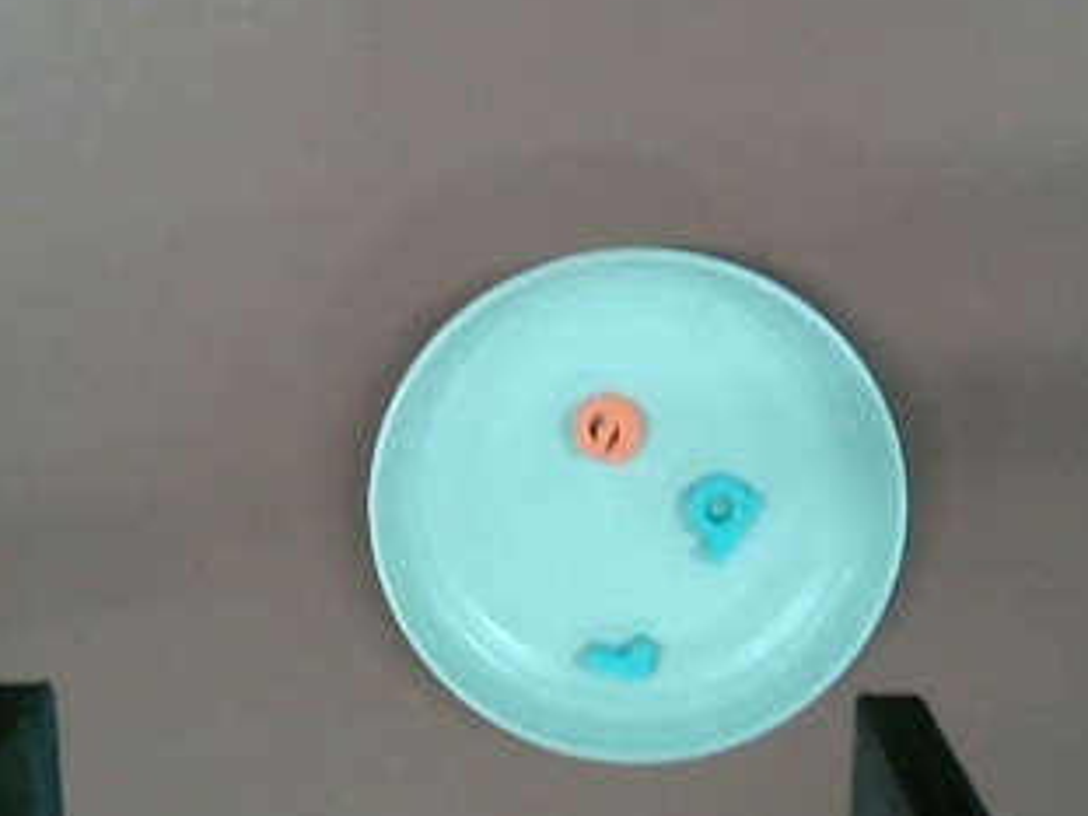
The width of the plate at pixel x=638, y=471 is 19.7 centimetres.
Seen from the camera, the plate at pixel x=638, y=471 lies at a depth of 51.9 centimetres.
